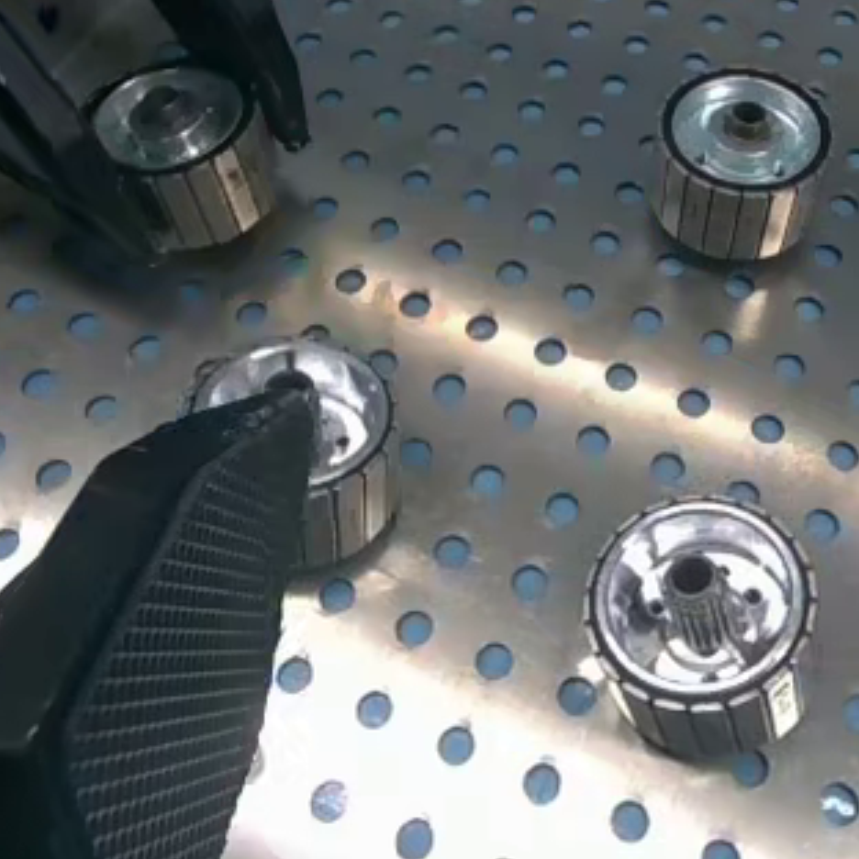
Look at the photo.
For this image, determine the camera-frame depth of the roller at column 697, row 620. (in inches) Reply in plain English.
The distance from the camera to the roller at column 697, row 620 is 7.1 in.

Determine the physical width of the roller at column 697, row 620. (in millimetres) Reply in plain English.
The roller at column 697, row 620 has a width of 37 mm.

